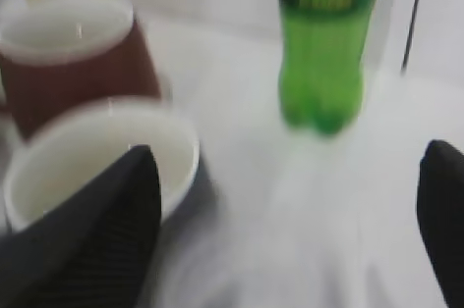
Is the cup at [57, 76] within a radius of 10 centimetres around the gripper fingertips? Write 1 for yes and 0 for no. 0
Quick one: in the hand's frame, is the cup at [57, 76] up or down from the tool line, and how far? down by 3.1 centimetres
